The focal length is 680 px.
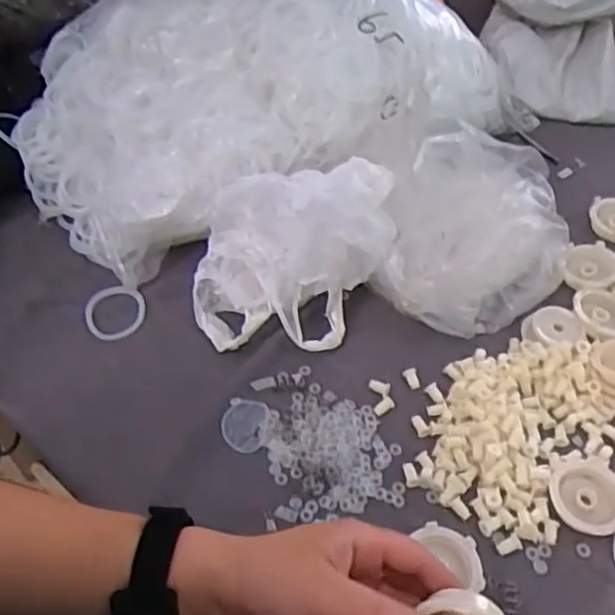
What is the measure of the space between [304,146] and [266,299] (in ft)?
0.51

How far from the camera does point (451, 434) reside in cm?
52.1

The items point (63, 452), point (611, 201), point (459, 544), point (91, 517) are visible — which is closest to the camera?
point (91, 517)

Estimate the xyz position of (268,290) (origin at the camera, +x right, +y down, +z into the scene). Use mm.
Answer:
(-33, -14, 569)

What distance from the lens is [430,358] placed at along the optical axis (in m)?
0.57

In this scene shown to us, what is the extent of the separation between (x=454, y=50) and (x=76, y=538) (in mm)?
549

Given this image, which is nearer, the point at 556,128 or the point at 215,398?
the point at 215,398

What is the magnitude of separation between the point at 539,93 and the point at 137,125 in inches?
18.08

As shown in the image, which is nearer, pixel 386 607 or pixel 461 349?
pixel 386 607

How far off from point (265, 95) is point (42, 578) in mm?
422

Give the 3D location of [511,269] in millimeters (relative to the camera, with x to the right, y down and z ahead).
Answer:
(178, -33, 593)

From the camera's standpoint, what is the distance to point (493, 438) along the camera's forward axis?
0.51 metres

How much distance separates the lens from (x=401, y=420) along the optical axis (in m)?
0.54

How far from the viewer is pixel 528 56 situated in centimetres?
76.3

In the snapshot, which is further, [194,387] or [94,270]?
[94,270]

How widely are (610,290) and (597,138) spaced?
0.820 ft

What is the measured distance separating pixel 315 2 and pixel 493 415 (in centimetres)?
40.5

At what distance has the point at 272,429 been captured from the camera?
53.3 centimetres

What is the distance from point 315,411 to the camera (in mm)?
541

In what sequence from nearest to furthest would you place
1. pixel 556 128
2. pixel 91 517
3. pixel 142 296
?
1. pixel 91 517
2. pixel 142 296
3. pixel 556 128

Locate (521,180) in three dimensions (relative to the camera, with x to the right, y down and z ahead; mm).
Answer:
(191, -114, 603)

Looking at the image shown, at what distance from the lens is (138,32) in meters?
0.65

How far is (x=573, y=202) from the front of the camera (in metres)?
0.73
